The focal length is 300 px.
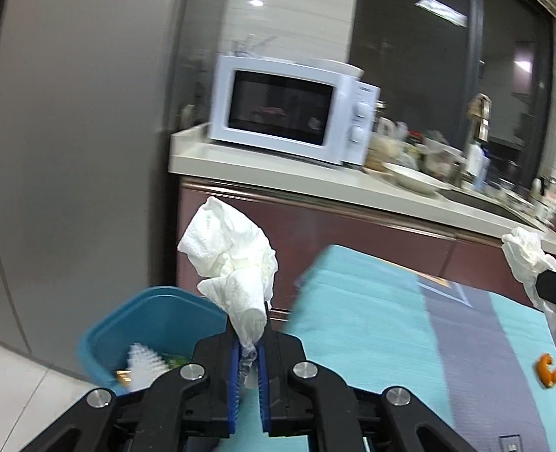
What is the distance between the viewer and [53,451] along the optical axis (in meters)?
0.041

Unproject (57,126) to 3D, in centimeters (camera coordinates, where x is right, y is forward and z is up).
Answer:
(-47.0, 50.2, 22.4)

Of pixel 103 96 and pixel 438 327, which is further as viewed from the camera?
pixel 103 96

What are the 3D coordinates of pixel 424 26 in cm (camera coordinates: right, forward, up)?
(74.3, 111.6, 96.7)

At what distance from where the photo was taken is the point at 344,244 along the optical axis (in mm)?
730

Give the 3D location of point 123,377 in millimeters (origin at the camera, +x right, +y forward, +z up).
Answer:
(-213, 349, -215)

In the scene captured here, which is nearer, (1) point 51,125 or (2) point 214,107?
(1) point 51,125

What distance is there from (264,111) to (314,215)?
32.7cm

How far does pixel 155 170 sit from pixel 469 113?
1229 millimetres

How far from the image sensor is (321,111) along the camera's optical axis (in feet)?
2.508

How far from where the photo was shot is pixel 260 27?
101.4cm

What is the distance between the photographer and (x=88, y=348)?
29.2cm

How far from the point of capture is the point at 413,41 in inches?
45.28

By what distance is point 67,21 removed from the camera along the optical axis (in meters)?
0.412

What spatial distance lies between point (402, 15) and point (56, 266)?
1.689 metres

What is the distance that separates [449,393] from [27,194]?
901 millimetres

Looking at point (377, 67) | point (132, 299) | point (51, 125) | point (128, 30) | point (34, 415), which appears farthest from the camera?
point (377, 67)

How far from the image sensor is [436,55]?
3.848 feet

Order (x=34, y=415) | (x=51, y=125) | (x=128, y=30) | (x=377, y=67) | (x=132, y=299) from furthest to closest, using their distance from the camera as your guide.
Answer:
(x=377, y=67), (x=34, y=415), (x=51, y=125), (x=128, y=30), (x=132, y=299)

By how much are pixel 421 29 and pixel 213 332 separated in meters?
1.542

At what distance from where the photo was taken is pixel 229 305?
0.113 m

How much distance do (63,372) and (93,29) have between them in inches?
42.96

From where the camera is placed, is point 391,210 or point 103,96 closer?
point 103,96
